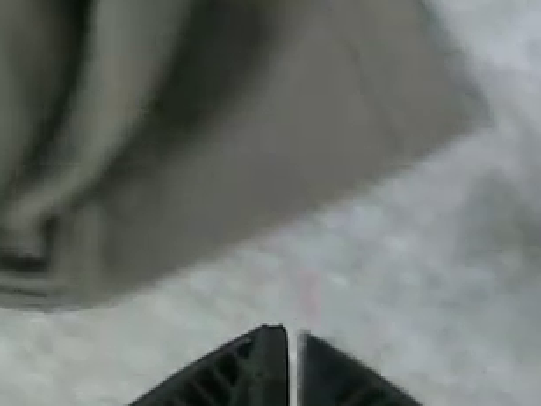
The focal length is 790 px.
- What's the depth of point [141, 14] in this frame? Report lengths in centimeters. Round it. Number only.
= 18
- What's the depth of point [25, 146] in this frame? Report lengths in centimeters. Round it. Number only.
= 20
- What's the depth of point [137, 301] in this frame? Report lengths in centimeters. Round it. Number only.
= 21
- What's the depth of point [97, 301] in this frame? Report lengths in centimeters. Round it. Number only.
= 21
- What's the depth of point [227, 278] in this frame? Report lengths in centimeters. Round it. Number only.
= 21
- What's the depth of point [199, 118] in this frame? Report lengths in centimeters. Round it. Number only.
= 20
